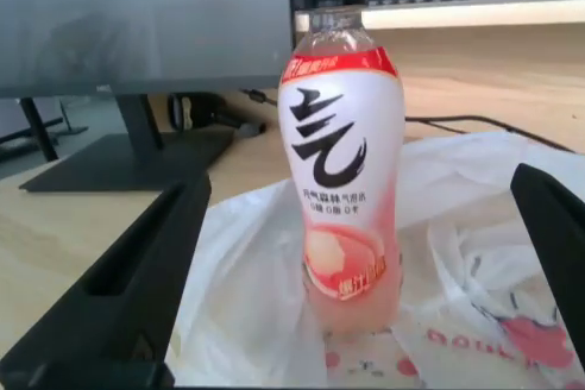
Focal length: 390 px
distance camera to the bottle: 0.18 meters.
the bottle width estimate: 0.06 meters.
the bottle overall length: 0.19 meters.
